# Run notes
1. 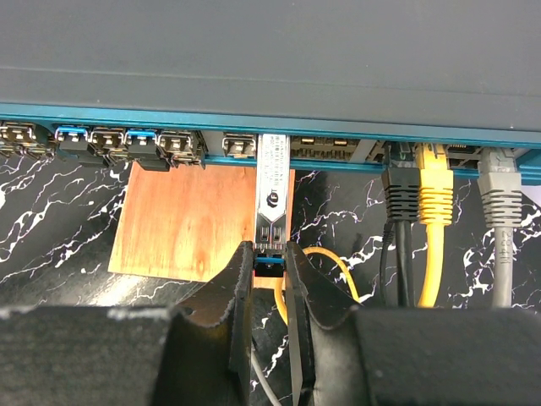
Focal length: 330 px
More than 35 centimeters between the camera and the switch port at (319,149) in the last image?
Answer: nope
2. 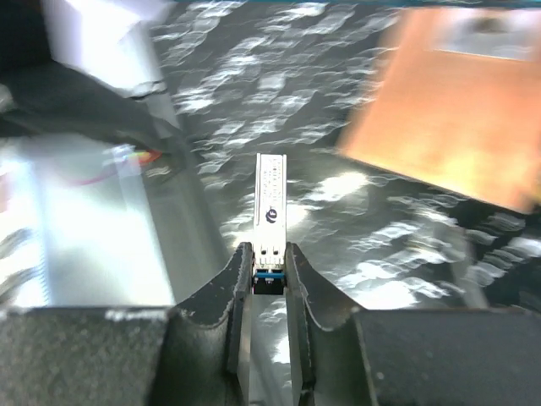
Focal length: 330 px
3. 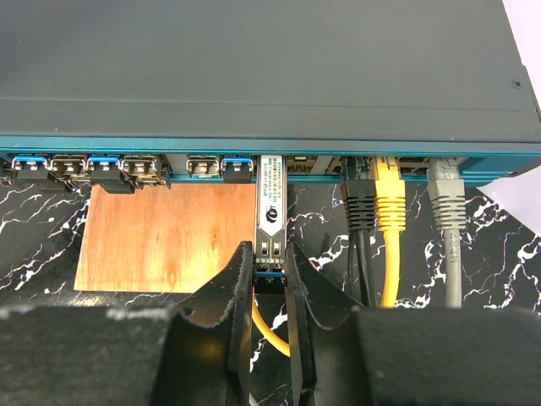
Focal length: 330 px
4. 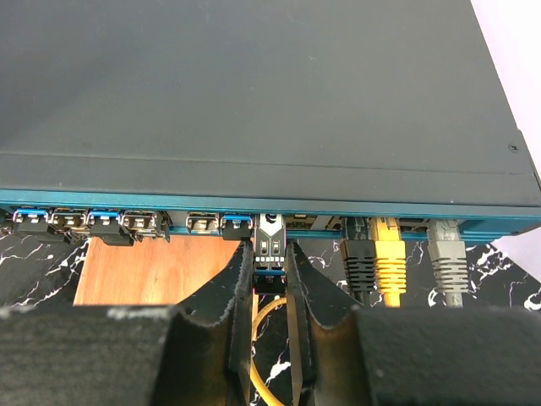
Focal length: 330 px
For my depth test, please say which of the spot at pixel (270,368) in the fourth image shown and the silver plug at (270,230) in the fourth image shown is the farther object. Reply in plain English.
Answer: The spot at pixel (270,368) in the fourth image shown, I'd say.
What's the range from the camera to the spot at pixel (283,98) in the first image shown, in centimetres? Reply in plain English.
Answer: It's roughly 13 centimeters from the lens.
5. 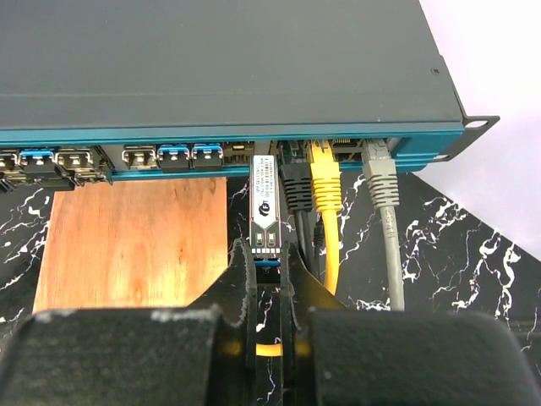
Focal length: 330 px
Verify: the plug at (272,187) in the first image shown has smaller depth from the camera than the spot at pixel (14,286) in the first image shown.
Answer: yep
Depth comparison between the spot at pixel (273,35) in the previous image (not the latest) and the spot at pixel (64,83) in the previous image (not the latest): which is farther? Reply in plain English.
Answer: I'd go with the spot at pixel (273,35) in the previous image (not the latest).
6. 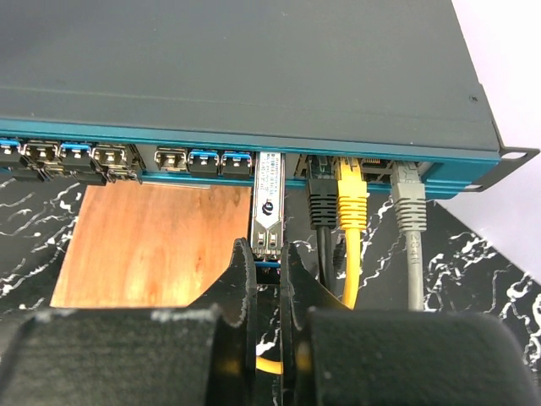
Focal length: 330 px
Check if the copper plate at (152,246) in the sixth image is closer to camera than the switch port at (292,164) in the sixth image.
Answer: nope
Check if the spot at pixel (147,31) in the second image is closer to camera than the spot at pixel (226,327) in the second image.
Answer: nope
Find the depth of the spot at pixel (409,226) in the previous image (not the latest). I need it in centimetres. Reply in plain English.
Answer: Its depth is about 50 centimeters.
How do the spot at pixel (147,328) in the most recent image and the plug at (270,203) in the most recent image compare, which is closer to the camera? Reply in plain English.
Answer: The spot at pixel (147,328) in the most recent image is the nearer one.
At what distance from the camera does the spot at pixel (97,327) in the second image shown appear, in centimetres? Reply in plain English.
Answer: 3 centimeters or so.
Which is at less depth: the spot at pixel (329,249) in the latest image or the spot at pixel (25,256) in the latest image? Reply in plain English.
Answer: The spot at pixel (329,249) in the latest image is closest.
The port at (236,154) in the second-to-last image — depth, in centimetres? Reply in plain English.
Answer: That's 16 centimeters.
